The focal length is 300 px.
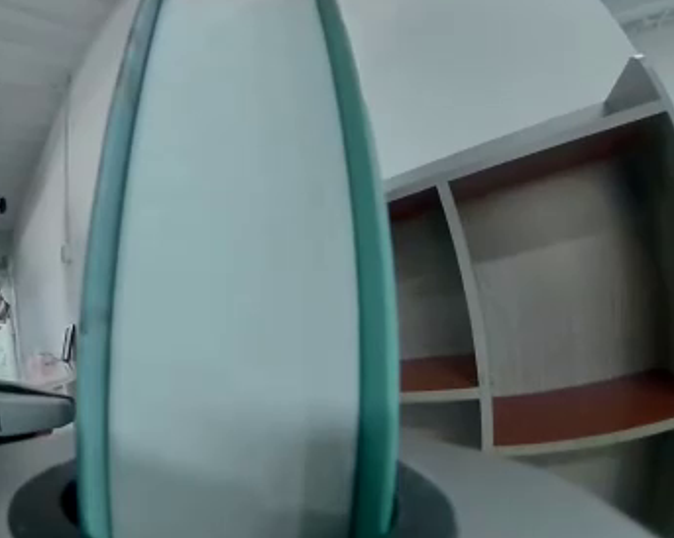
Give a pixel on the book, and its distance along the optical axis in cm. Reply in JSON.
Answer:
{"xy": [234, 258], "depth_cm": 6.3}

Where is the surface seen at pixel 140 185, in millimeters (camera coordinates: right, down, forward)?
(-45, -20, 58)

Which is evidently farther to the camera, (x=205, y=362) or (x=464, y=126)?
(x=464, y=126)

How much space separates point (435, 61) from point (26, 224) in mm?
3436

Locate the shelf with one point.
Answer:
[566, 297]

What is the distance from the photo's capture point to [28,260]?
1.766 metres

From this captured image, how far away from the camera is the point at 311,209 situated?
0.073 metres

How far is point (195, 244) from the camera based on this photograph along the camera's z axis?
0.061 m

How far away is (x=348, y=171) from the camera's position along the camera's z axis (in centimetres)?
7.8

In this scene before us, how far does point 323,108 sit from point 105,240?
6.8 cm

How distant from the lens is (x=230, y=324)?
6.0 cm

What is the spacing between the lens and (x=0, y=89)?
2.905ft

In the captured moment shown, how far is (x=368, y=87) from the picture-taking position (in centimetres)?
46.8

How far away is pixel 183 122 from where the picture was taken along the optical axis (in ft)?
0.212

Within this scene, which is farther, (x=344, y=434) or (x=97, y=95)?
(x=97, y=95)

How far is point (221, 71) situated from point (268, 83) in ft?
0.047

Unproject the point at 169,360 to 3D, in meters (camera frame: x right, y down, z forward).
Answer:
(-0.034, 0.020, 0.054)

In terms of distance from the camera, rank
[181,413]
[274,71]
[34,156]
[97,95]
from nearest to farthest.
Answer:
[181,413], [274,71], [97,95], [34,156]

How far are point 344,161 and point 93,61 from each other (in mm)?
1935
